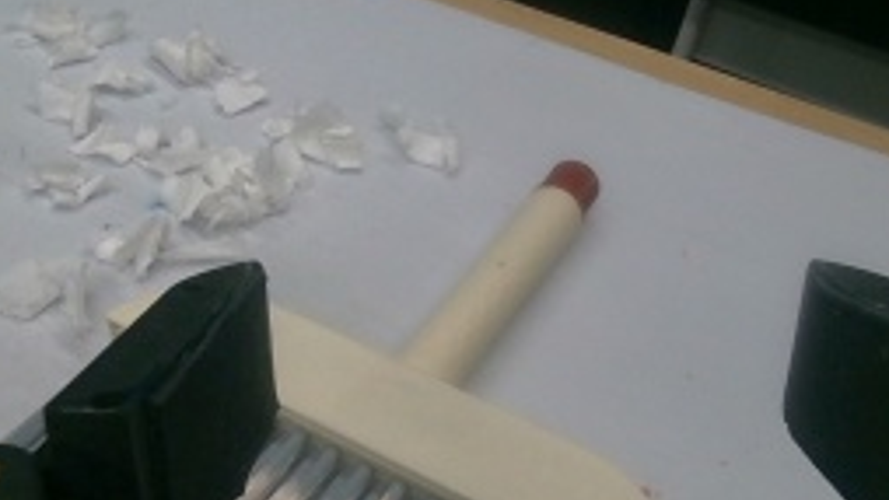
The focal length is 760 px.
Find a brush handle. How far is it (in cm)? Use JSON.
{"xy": [463, 326], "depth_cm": 24.4}
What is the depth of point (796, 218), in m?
0.349
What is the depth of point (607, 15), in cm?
176.8
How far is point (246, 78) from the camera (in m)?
0.367
